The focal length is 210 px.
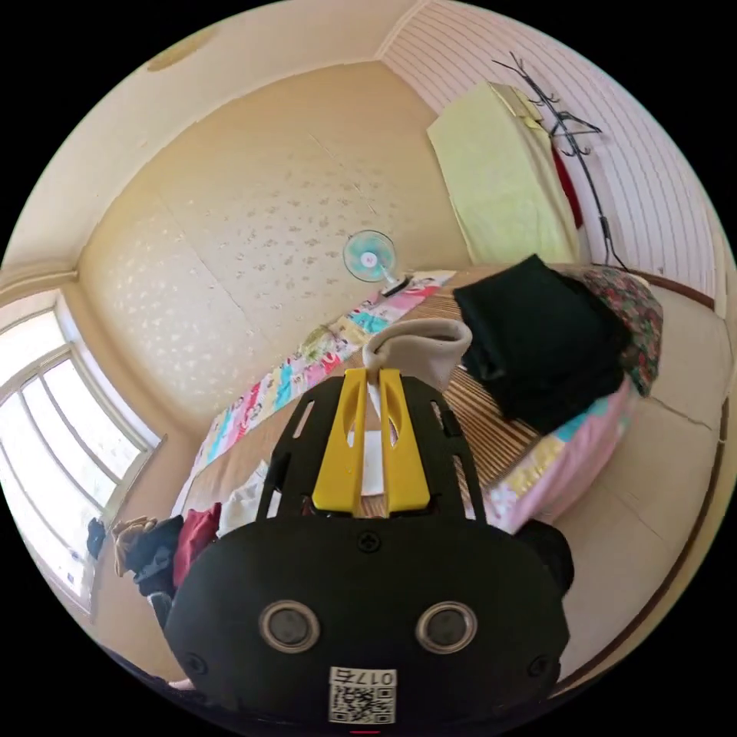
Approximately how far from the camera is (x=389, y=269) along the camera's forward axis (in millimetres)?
1602

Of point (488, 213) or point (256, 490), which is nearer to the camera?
point (256, 490)

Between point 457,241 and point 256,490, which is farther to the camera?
point 457,241

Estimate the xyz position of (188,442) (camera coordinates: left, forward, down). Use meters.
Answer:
(1.996, 1.847, 0.724)

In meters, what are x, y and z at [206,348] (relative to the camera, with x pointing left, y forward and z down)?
(1.541, 1.723, -0.274)

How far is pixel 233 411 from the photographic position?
1774 millimetres

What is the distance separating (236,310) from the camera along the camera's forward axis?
66.49 inches

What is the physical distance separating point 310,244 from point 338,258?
28.5 centimetres

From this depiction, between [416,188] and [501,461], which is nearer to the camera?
[501,461]

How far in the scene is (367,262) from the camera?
153.6cm

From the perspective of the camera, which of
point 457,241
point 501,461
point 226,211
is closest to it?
point 501,461

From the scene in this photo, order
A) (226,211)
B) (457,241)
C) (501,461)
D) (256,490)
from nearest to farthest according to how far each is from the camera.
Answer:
(501,461), (256,490), (226,211), (457,241)

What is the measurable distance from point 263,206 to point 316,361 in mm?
1493

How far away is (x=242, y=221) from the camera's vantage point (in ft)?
4.61

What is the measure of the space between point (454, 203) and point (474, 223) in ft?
1.01

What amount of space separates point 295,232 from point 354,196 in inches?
24.86

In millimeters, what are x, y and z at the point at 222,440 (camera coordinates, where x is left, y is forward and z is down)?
(1125, 1408, 486)

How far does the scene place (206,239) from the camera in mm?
1369

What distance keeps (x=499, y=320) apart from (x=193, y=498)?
5.628 ft

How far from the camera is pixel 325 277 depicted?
1.79 m

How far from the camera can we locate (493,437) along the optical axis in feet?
1.30

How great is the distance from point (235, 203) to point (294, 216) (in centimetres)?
58.6

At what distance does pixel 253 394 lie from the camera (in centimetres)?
178.3
